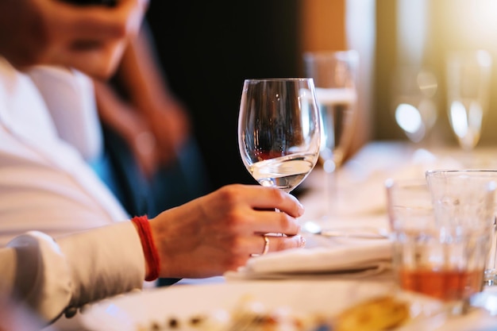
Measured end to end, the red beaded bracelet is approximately 61mm.
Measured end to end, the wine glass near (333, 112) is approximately 219mm.
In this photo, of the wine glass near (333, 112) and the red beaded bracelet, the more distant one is the wine glass.
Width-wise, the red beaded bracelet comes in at 11mm.
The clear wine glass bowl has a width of 74mm.
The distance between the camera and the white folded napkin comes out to 968mm.
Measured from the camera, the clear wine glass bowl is 1031mm away.
